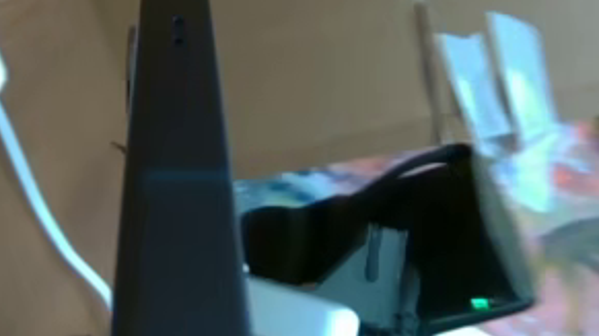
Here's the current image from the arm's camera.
The spot at pixel [445, 233] or the spot at pixel [268, 180]: which one is nearer the camera?

Going with the spot at pixel [445, 233].

The spot at pixel [377, 258] or the spot at pixel [565, 223], farther from camera?

The spot at pixel [565, 223] is the more distant one.

Would the spot at pixel [330, 330] be farther from the viewpoint than the spot at pixel [305, 29]? Return a boolean.

false

